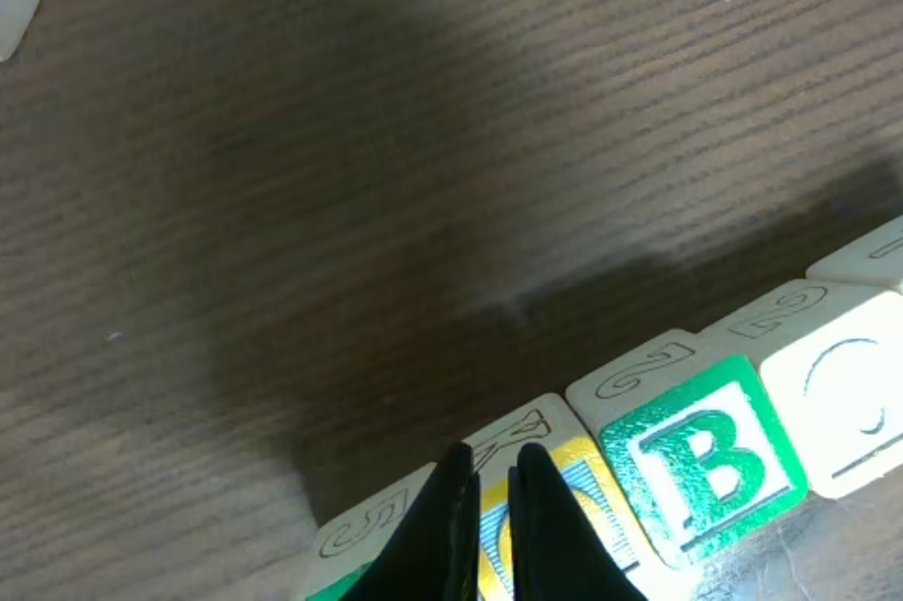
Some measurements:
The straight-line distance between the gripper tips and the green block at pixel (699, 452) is 3.9 cm.
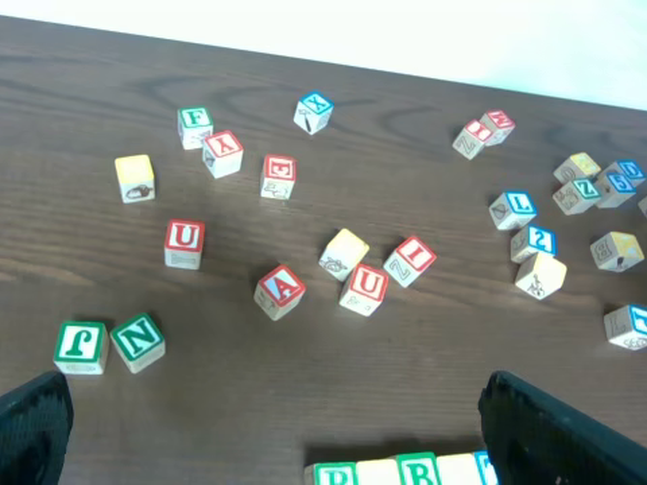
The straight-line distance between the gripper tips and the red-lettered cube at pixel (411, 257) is 33.2 cm.
